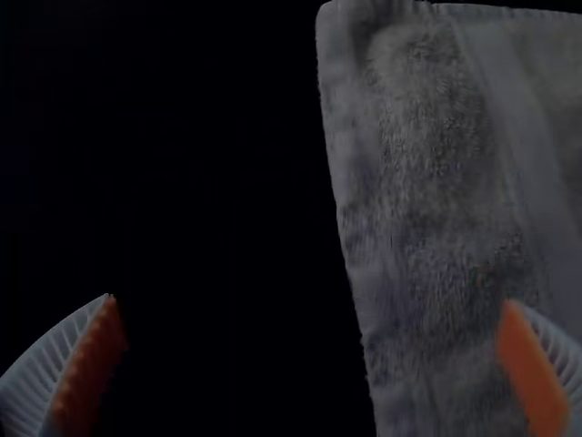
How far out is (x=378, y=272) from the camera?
164 millimetres

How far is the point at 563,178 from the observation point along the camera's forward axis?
0.175 meters

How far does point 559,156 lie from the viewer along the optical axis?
0.587 feet

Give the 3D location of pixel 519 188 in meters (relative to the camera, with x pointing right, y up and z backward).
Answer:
(0.077, 0.014, -0.173)

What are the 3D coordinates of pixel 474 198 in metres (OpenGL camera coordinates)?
(0.057, 0.010, -0.172)

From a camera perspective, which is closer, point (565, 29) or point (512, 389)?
point (512, 389)

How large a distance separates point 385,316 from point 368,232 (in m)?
0.029

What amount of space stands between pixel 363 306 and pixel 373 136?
6.3cm

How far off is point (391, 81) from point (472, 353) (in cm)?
10.7

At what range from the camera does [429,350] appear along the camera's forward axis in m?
0.153

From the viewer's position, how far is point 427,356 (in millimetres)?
153

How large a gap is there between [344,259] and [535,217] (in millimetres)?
73

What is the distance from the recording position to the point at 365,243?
0.168 metres

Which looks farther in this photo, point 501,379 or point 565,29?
point 565,29

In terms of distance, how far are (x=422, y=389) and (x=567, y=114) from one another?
0.431ft

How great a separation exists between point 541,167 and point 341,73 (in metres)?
0.088

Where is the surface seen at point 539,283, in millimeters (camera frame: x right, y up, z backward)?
(80, -20, -161)

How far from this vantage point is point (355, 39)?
0.199 metres

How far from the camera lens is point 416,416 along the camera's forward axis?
0.480ft

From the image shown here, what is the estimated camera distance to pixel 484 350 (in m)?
0.153
